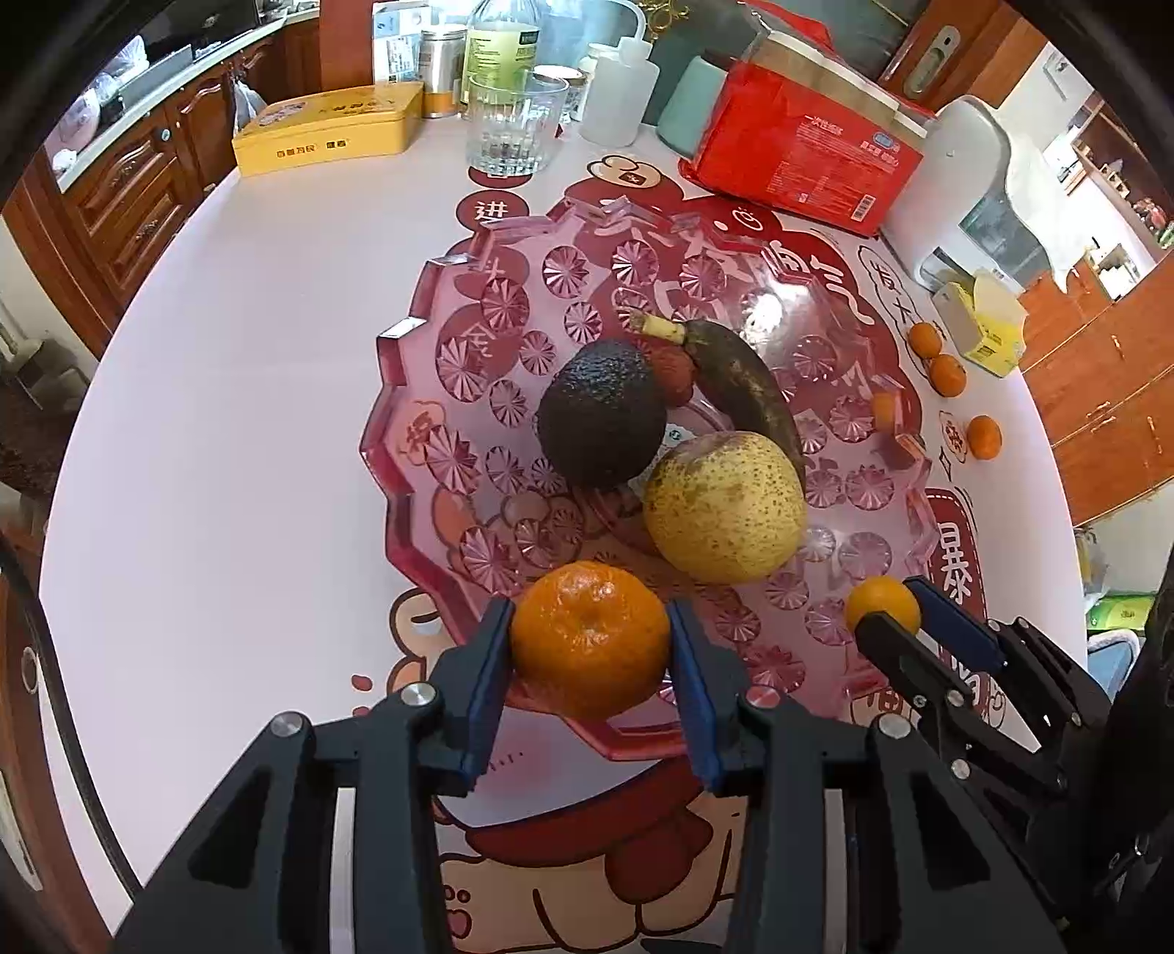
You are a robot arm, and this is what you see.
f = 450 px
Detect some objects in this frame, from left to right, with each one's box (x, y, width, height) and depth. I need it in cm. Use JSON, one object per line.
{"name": "pink plastic fruit tray", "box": [361, 198, 575, 562], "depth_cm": 16.9}
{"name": "dark avocado", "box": [538, 341, 129, 148], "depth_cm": 17.8}
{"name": "dark banana", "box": [632, 313, 174, 177], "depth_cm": 22.1}

